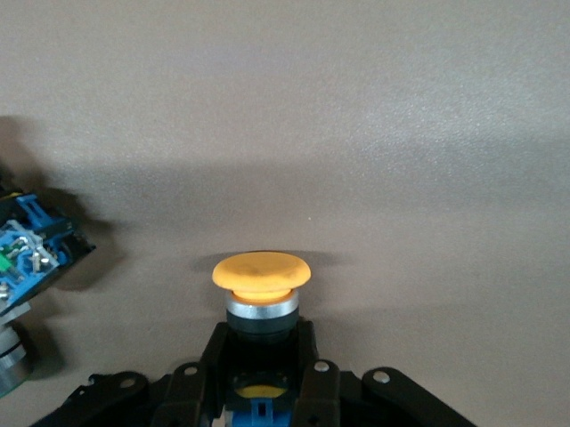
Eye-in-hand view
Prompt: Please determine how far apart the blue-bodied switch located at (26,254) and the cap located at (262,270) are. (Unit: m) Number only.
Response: 0.090

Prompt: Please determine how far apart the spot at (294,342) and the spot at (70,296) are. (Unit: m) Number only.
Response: 0.108

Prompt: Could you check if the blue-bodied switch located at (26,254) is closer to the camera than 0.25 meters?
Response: Yep

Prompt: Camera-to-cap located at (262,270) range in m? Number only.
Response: 0.137

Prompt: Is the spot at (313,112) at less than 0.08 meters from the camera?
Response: Nope

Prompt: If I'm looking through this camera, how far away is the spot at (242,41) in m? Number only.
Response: 0.143

